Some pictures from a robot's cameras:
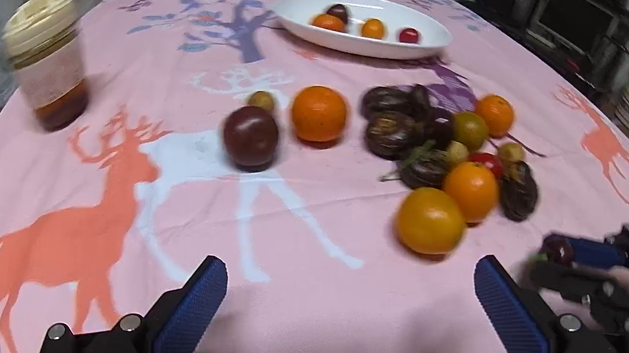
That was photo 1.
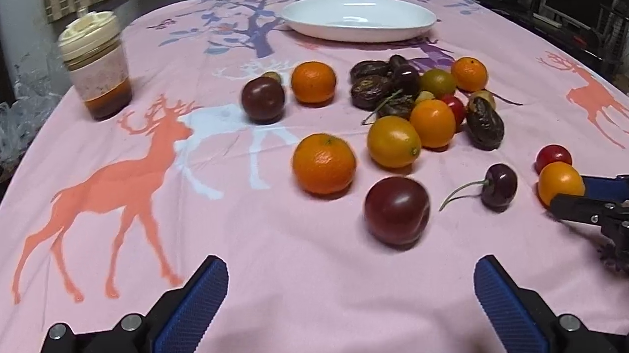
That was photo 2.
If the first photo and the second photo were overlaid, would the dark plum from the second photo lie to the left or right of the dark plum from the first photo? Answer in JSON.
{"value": "right"}
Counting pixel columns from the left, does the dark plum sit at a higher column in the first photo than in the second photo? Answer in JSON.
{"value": "no"}
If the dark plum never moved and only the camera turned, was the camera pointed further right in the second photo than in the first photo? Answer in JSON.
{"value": "no"}
